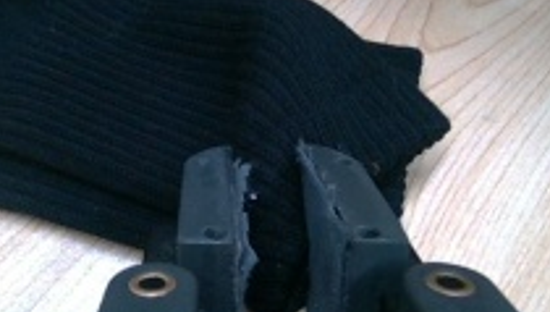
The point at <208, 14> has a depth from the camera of 0.134 m.
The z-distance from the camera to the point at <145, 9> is 0.140 m.
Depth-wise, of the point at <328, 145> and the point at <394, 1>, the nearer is the point at <328, 145>.
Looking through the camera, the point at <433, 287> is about 0.072 m away.
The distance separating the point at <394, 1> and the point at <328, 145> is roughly 0.080 m.
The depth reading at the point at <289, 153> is 0.108 m.
